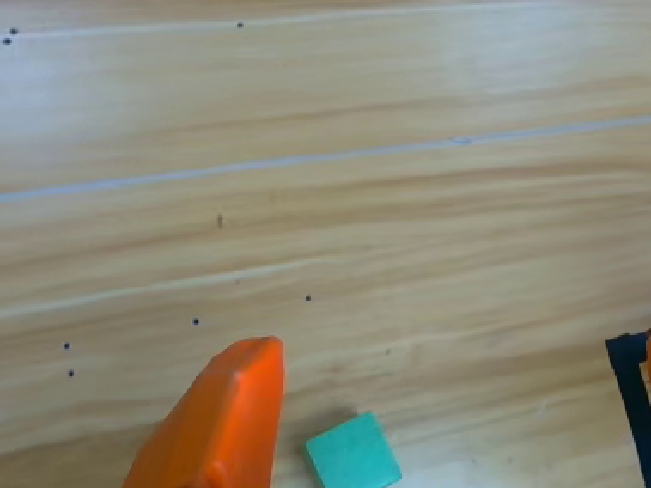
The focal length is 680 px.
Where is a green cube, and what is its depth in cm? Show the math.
Position in the image: (351, 459)
Edges: (318, 478), (386, 445)
Apparent span = √((386 - 318)² + (478 - 445)²) = 76 px
True span ≈ 4.0 cm
Depth = focal length × true span / apparent span = 680 × 4.0 / 76 = 35.8 cm
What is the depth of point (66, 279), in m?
0.379
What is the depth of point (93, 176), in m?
0.395
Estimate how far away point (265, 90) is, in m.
0.433
